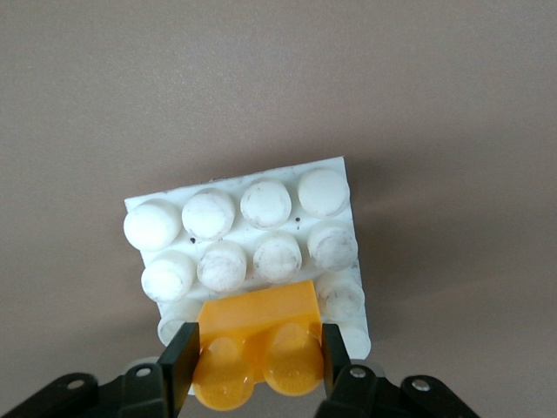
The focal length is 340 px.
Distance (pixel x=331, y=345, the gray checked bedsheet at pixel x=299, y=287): no gray checked bedsheet in this image
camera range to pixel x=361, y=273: 21.9 cm
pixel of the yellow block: x=257, y=344
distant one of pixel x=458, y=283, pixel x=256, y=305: pixel x=458, y=283
